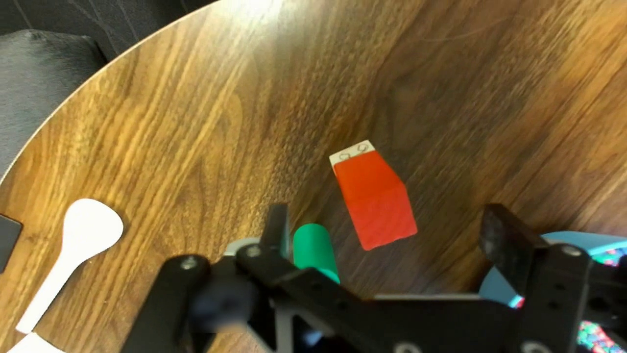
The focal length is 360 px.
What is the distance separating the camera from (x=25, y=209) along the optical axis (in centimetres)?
25.6

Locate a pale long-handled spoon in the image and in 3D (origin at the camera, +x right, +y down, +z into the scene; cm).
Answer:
(91, 228), at (-15.9, 3.6, 25.5)

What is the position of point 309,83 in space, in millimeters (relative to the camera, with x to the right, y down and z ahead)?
(-4, -63, 238)

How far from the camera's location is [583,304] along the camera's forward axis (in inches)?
3.38

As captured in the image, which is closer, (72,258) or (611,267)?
(611,267)

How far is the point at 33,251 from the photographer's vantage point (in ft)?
0.88

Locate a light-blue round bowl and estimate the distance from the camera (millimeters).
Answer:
(585,238), 257 millimeters

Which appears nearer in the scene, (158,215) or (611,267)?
(611,267)

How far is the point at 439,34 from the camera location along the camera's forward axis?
9.18 inches

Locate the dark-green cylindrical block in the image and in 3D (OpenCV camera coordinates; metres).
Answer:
(314, 249), at (-0.001, 0.049, 0.245)

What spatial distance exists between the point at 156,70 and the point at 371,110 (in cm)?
14.2

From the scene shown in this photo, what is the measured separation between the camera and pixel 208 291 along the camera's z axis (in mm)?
105

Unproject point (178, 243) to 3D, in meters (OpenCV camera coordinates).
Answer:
(-0.105, 0.050, 0.274)

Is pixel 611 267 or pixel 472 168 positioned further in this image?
pixel 472 168

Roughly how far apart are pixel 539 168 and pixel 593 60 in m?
0.08

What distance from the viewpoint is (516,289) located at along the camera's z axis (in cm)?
13.3

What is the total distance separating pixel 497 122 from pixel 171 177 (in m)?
0.24

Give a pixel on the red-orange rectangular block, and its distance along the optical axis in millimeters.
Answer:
(377, 198), 171 millimeters

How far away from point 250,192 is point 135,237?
0.09m

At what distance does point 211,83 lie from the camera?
0.768 ft

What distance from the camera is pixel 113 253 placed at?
0.27m
